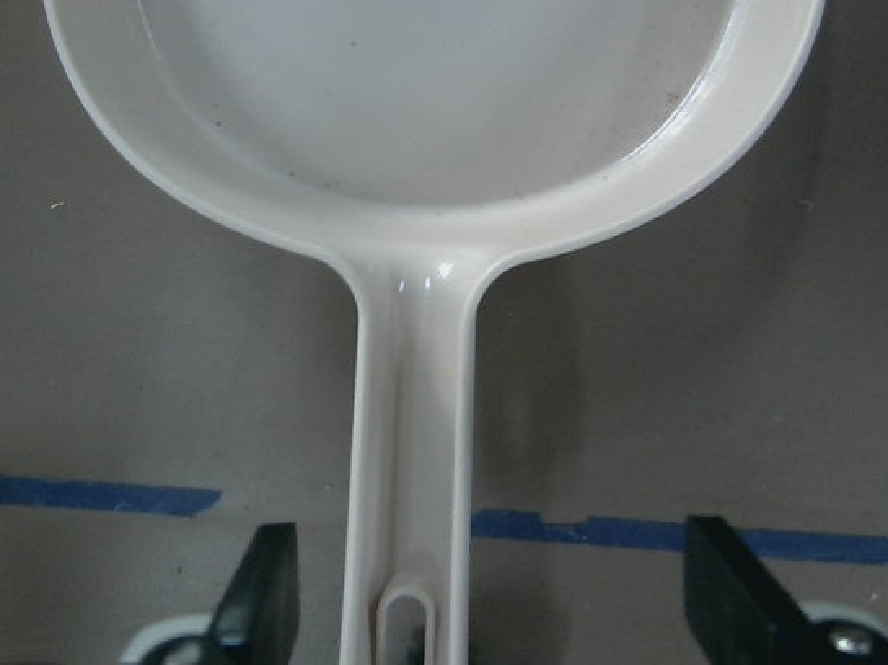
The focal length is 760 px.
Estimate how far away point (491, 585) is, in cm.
26.4
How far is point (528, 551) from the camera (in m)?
0.263
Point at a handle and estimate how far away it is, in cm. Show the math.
Pixel: (406, 574)
Edge pixels: (353, 461), (470, 463)
Size in pixels = sqrt((470 - 353)^2 + (463 - 461)^2) = 117 px
Actual size ≈ 2.8 cm
Distance = focal length * actual size / size in pixels = 760 * 2.8 / 117 = 18.2 cm
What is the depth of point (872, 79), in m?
0.251
